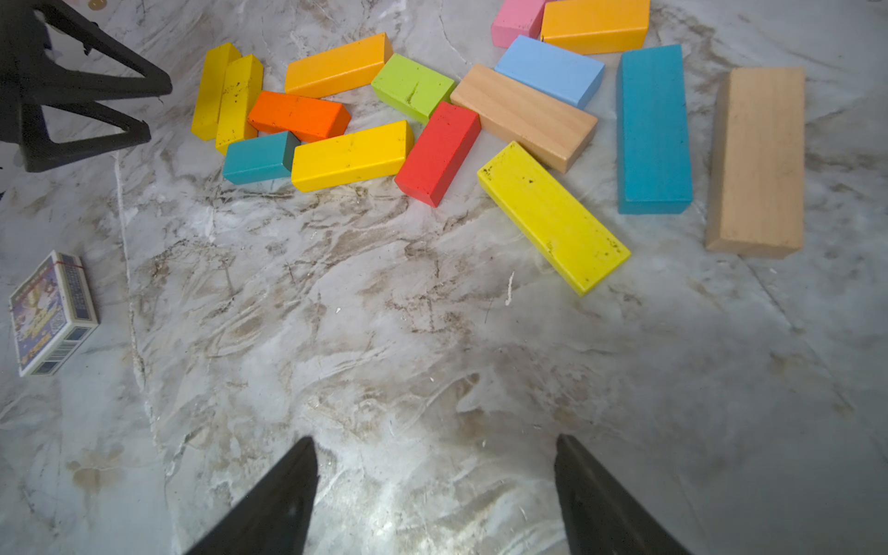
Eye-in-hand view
To touch the long yellow block at [578, 245], the robot must shift its gripper 7.0cm to the right, 3.0cm up and 8.6cm forward.
Depth-wise, along the approach, the red block at [439, 153] lies in front of the fingers by 14.6cm.
Aligning the fingers with the red block at [439, 153], as seen in the wrist camera, takes a vertical move of 6.5cm up.
